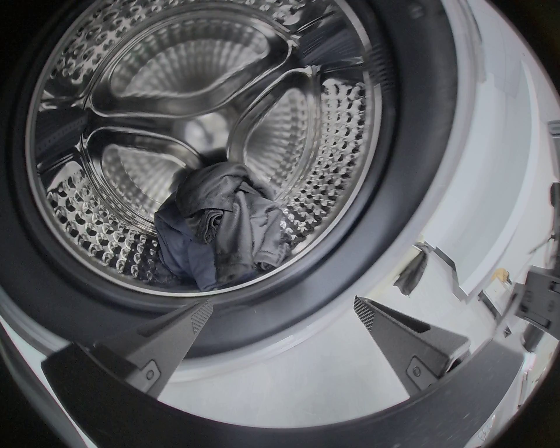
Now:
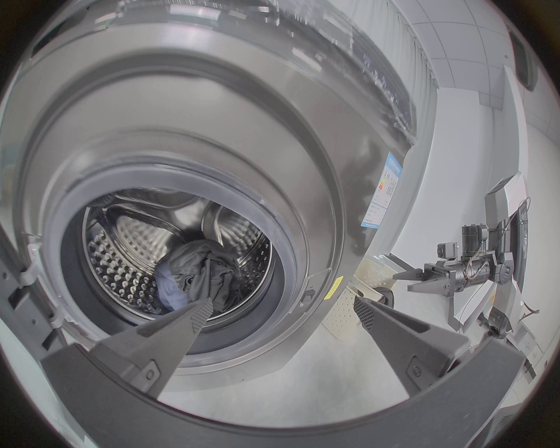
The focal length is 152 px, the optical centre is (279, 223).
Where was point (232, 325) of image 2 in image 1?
[297, 286]
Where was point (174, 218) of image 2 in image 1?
[189, 136]
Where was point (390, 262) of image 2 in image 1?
hidden
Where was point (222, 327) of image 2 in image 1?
[280, 291]
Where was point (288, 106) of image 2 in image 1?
out of view
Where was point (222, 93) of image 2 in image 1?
out of view
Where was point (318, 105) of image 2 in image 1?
out of view
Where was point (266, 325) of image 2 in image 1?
[372, 272]
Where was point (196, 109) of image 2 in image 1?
out of view
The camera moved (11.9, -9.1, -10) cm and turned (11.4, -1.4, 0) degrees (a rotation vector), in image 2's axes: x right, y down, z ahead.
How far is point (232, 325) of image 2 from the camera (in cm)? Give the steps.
In image 1: (297, 286)
Lens distortion: too large to triangulate
Depth ≈ 25.5 cm
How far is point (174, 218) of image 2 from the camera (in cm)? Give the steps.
In image 1: (189, 136)
Lens distortion: too large to triangulate
Depth ≈ 34.9 cm
